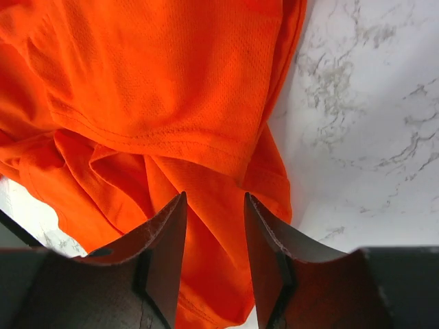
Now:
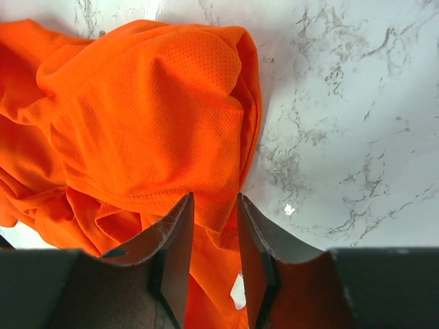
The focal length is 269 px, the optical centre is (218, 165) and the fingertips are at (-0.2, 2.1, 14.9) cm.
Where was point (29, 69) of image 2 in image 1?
out of view
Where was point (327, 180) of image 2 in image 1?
[387, 96]
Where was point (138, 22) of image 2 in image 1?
out of view
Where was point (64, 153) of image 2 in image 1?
[47, 80]
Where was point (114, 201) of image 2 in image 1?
[110, 141]
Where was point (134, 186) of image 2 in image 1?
[133, 122]
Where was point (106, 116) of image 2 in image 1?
[100, 22]
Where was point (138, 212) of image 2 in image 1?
[141, 153]
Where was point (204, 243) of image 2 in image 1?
[221, 187]
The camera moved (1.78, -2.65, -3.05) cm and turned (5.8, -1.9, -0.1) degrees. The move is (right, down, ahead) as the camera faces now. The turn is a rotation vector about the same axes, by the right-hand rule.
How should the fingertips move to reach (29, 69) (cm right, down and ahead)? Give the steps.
Same point in image 1: out of view, so can't triangulate
Depth ≈ 20.9 cm
Right of the camera = (x - centre x) · depth / focal length = (29 - 218) · 20.9 / 269 = -14.7 cm
Down from the camera = (y - centre y) · depth / focal length = (69 - 165) · 20.9 / 269 = -7.5 cm
From the fingertips = (right, down, depth) - fingertips = (-14.7, -7.5, 20.9) - (-0.2, 2.1, 14.9) = (-14.5, -9.6, 6.0) cm
Between the fingers? no
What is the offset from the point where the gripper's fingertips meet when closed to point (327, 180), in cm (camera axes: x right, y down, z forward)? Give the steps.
Same point in image 1: (387, 96)
Lens distortion: small
Without the rotation = (387, 96) rotated by (-5.8, 1.9, 0.1) degrees = (396, 124)
Shift in x = 396 - 327 = 69 px
Pixels from centre = 396 - 218 = 178 px
Depth = (focal length · move right - pixels from centre · move ahead) / shift = (269 · 1.78 - 178 · (-3.05)) / 69 = (478.82 - (-542.9)) / 69 = 1021.72 / 69 = 14.8 cm
Right of the camera = (x - centre x) · depth / focal length = (327 - 218) · 14.8 / 269 = 6.0 cm
Down from the camera = (y - centre y) · depth / focal length = (180 - 165) · 14.8 / 269 = 0.8 cm
From the fingertips = (right, down, depth) - fingertips = (6.0, 0.8, 14.8) - (-0.2, 2.1, 14.9) = (6.2, -1.3, -0.1) cm
Between the fingers? no
